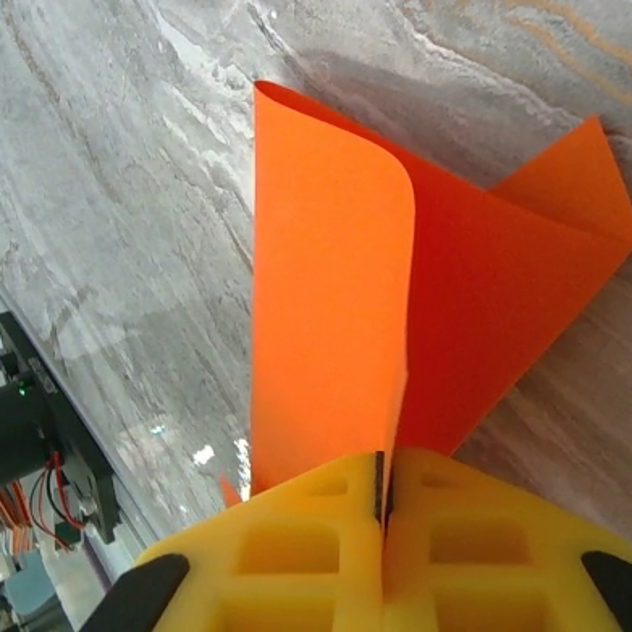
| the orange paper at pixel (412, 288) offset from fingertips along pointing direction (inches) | 0.7 |
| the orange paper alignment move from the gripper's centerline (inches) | 0.2 to the right, then 0.9 up |
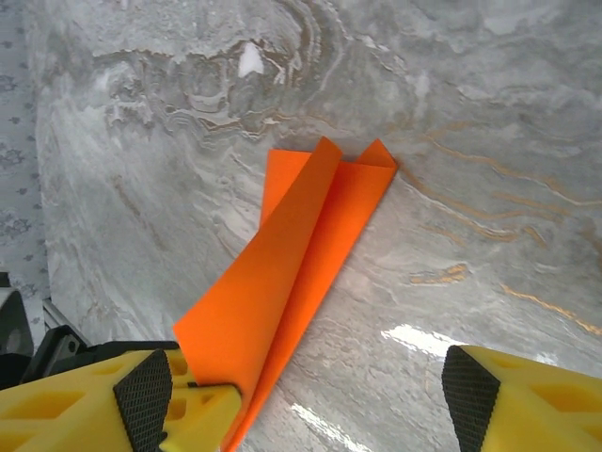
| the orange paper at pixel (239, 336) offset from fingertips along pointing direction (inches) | 2.2 |
